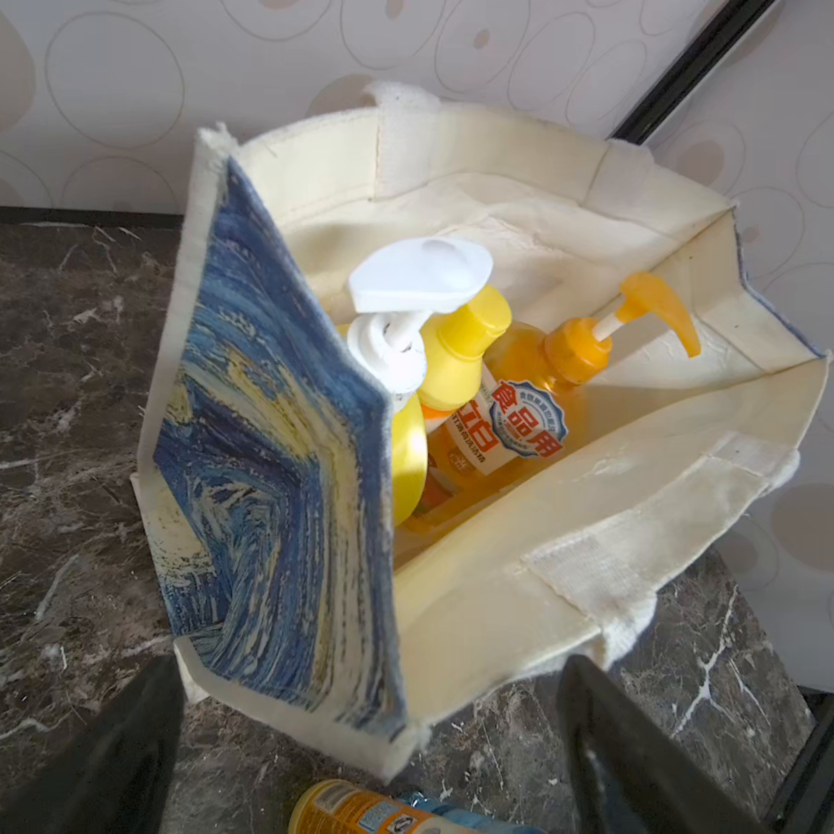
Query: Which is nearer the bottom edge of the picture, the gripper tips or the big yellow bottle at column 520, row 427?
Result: The gripper tips.
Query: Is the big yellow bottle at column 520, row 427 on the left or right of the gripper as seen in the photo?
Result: Right.
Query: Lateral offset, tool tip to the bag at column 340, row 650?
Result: 0.007 m left.
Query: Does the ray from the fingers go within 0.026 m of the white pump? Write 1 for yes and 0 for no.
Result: 0
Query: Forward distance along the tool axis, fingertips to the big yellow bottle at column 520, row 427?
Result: Approx. 0.198 m.
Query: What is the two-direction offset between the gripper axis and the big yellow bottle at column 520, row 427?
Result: 0.096 m right; 0.051 m down.
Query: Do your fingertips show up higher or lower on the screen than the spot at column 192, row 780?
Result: Higher.
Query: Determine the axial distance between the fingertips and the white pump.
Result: Approx. 0.077 m.
